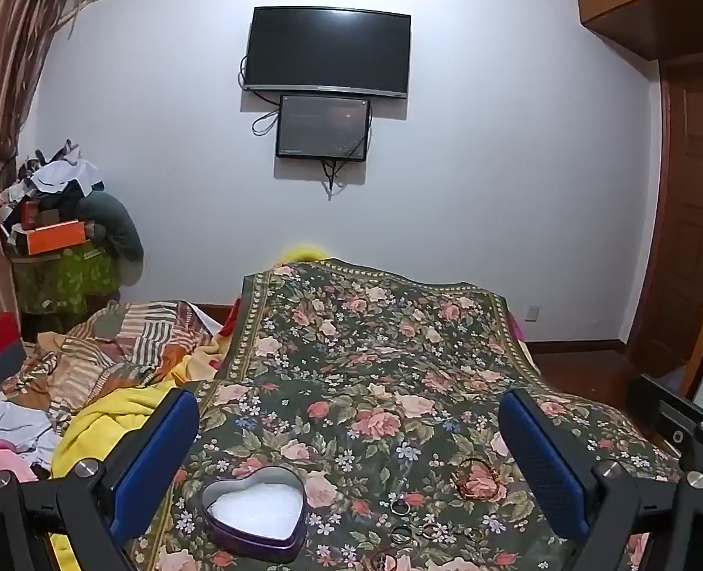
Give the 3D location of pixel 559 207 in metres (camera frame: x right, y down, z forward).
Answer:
(1.143, -0.431, 1.707)

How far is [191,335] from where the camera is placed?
3.400 ft

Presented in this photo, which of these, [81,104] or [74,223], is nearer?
[74,223]

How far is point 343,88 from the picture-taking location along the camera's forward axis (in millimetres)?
1402

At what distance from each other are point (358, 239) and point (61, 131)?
1.781m

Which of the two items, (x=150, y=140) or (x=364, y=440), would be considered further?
(x=150, y=140)

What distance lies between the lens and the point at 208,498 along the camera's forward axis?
0.888ft

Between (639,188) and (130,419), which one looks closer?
(130,419)

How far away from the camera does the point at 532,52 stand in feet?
4.720

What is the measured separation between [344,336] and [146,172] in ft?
4.537

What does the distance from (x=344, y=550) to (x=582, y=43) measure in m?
2.437

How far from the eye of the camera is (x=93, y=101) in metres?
1.346

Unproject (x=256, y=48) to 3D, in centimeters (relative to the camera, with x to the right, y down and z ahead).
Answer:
(-42.3, -106.6, 132.4)

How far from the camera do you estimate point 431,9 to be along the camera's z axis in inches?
53.42

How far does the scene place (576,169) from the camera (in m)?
1.644

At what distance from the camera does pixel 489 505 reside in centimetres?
32.2

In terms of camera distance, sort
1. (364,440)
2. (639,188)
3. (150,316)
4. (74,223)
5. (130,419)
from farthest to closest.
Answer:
(639,188), (74,223), (150,316), (130,419), (364,440)

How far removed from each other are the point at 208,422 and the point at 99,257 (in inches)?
57.43

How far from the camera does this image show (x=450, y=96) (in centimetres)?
150.7

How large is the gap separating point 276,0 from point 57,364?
174.1 cm

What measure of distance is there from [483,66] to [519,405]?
1871 millimetres

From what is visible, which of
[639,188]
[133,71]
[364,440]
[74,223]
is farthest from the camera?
[639,188]

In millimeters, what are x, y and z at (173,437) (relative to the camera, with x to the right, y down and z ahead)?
(-51, 44, 88)
